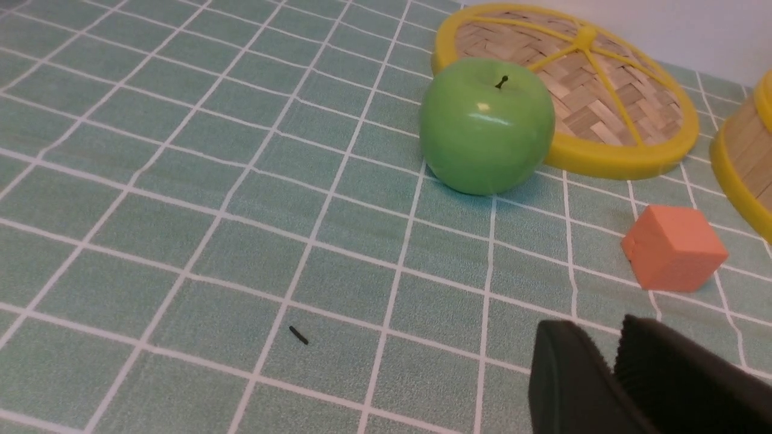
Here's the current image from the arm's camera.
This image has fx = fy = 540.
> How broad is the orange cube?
4.9 cm.
